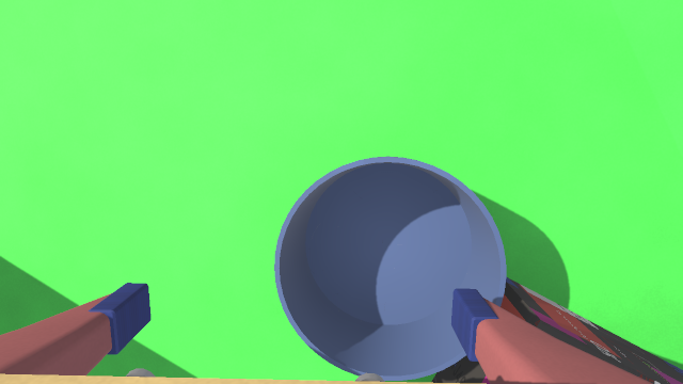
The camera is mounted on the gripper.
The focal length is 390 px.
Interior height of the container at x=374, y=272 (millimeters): 37
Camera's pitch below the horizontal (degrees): 81
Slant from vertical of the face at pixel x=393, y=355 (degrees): 1
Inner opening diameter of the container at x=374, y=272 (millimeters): 74
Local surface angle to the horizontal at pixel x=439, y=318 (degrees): 86
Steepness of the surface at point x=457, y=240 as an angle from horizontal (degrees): 0
